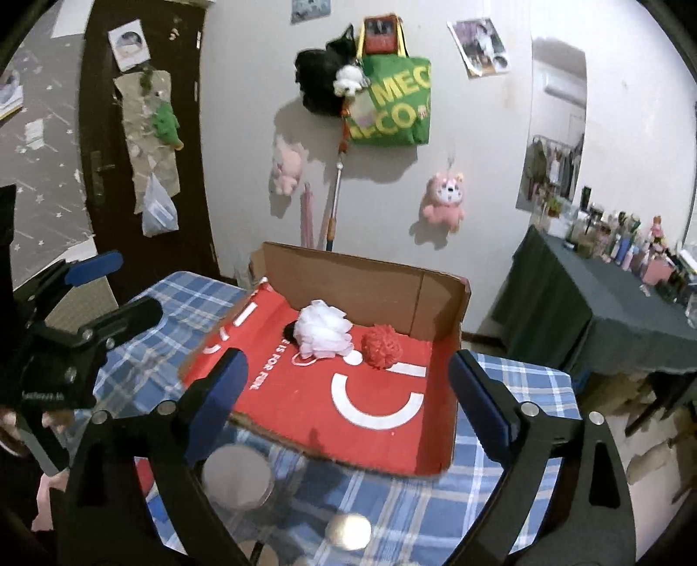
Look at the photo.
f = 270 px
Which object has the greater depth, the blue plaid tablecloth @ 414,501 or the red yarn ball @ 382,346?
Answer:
the red yarn ball
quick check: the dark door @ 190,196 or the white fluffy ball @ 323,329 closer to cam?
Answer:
the white fluffy ball
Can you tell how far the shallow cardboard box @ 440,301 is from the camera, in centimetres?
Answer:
41.0 centimetres
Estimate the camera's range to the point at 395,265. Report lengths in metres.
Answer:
0.407 metres
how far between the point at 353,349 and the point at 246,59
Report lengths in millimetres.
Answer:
1507 millimetres
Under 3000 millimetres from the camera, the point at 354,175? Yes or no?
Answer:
yes
